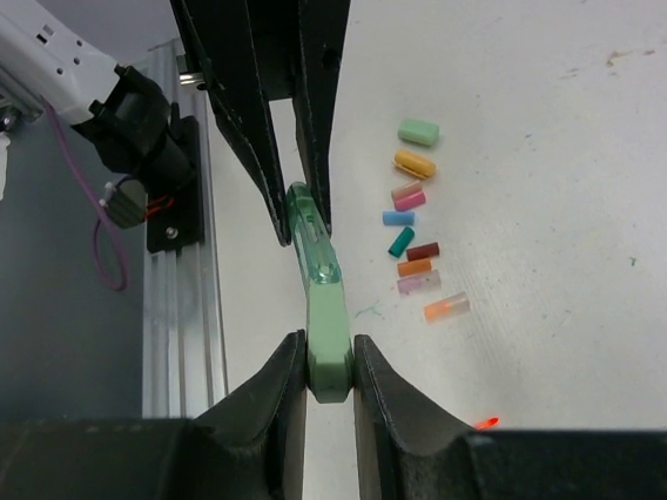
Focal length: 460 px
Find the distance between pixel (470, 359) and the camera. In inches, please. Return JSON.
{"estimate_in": 14.9}
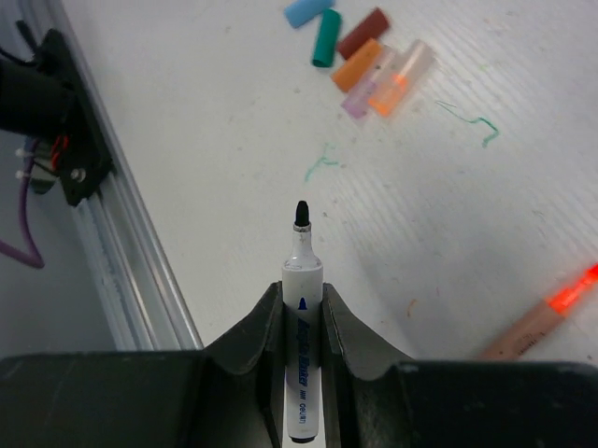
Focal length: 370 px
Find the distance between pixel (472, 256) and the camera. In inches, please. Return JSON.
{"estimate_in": 6.8}
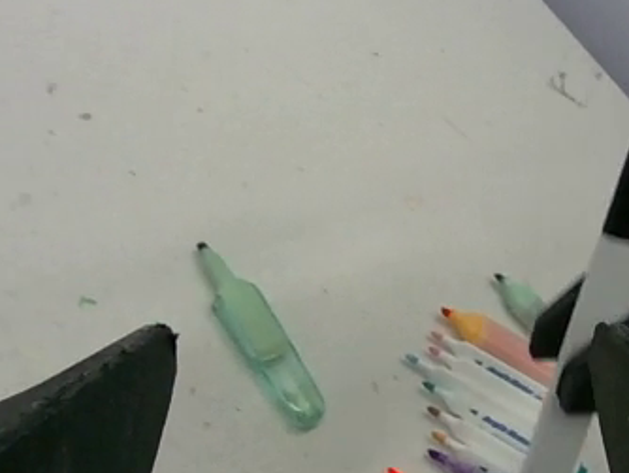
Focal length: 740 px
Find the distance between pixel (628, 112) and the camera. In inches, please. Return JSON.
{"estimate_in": 27.9}
